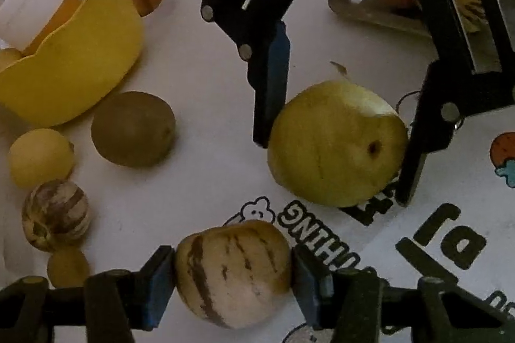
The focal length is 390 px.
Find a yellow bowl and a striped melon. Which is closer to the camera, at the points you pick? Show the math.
Yellow bowl: at (78, 64), depth: about 33.2 cm
Striped melon: at (233, 271), depth: about 13.5 cm
Comparison: 13.5 < 33.2
Answer: striped melon
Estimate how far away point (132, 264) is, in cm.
22.0
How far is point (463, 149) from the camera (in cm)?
16.1
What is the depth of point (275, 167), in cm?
16.5
